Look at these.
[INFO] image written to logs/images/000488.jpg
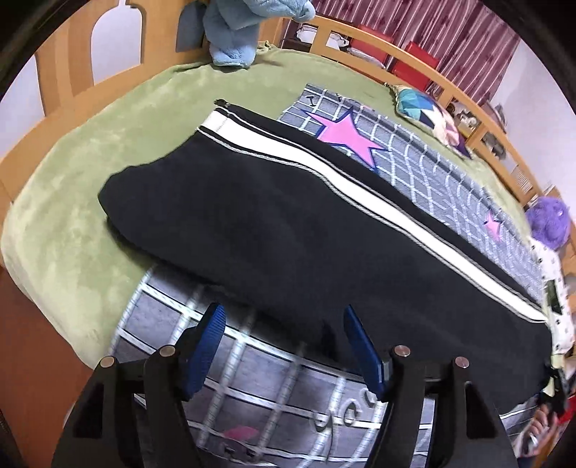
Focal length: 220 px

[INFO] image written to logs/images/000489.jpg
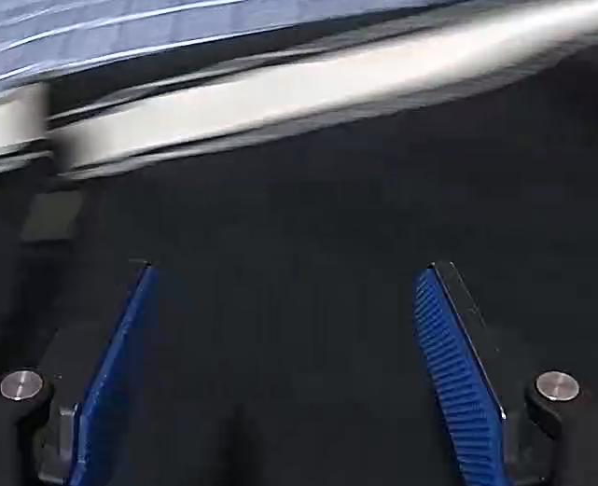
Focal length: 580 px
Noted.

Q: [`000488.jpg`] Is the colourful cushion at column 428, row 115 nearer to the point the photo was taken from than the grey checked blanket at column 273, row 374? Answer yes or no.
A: No.
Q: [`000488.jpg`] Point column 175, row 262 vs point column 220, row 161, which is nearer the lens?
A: Looks like point column 175, row 262.
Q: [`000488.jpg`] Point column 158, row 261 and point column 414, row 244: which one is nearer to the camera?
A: That's point column 158, row 261.
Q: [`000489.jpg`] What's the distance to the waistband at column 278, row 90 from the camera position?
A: 26.4 centimeters.
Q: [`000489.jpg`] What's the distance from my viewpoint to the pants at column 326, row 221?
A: Close to 22.8 centimeters.
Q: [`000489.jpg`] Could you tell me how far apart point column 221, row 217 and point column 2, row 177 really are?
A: ~12.6 centimeters
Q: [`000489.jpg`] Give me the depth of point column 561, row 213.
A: Its depth is about 20.1 centimeters.
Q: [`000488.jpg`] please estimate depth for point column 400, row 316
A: I'd estimate 17.8 centimeters.
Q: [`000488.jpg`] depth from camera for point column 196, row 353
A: The depth is 7.3 centimeters.
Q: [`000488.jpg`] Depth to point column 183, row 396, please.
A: About 5.8 centimeters from the camera.
